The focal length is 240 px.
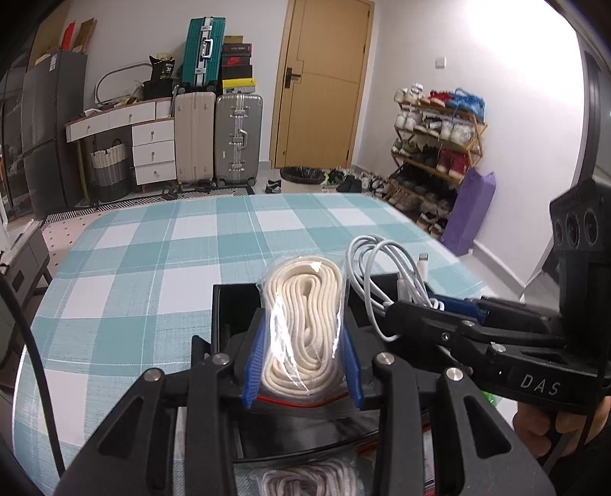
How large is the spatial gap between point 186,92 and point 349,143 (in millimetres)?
1739

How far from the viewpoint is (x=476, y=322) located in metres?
0.09

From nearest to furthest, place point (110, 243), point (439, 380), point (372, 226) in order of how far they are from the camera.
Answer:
point (439, 380), point (110, 243), point (372, 226)

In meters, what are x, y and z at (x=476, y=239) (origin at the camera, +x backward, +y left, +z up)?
(-1.261, -1.148, 0.094)

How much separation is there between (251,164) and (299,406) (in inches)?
70.50

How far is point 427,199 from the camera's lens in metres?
1.35

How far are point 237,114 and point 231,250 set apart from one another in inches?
59.23

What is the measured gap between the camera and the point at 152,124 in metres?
1.22

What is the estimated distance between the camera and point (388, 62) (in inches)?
62.66

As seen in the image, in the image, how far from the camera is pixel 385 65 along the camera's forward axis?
5.403ft

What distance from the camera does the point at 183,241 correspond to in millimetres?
318

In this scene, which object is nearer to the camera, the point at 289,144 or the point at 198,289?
the point at 198,289

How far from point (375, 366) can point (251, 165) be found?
5.901 feet

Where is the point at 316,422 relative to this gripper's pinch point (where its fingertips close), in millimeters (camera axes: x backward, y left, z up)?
(-12, -9, -92)

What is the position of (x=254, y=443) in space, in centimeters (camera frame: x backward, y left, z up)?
(-12.0, 3.4, -13.1)

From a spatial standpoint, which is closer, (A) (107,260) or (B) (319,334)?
(B) (319,334)

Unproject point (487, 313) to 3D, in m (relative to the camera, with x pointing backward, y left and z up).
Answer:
(-0.118, -0.122, -0.040)

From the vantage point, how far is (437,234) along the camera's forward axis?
1.33m

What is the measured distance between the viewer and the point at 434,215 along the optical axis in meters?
1.42

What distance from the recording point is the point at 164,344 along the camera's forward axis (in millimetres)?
179

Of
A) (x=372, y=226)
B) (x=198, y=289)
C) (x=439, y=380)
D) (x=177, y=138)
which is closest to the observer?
(x=439, y=380)

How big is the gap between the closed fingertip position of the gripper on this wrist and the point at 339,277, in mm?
29

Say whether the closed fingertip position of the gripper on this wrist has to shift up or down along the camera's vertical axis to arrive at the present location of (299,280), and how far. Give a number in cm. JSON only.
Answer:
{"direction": "up", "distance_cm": 2.0}

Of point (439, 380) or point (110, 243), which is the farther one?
point (110, 243)

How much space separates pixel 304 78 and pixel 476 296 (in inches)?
89.82

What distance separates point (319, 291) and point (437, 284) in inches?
10.49

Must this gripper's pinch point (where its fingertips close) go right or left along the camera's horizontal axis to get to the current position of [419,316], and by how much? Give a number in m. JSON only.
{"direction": "right", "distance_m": 0.062}
